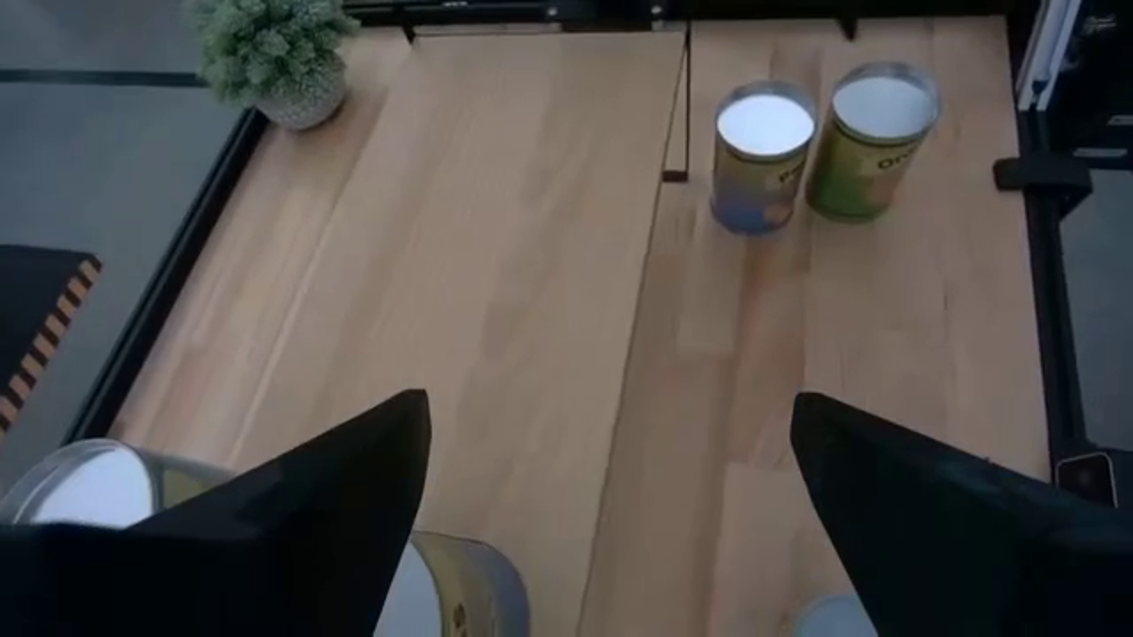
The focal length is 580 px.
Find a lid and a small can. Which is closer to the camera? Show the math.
Lid: at (89, 487), depth ~ 20.3 cm
Small can: at (887, 96), depth ~ 38.0 cm
Depths: 20.3 < 38.0
Closer to the camera: lid
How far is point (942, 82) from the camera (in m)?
0.489
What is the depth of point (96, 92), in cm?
218.6
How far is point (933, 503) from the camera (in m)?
0.073
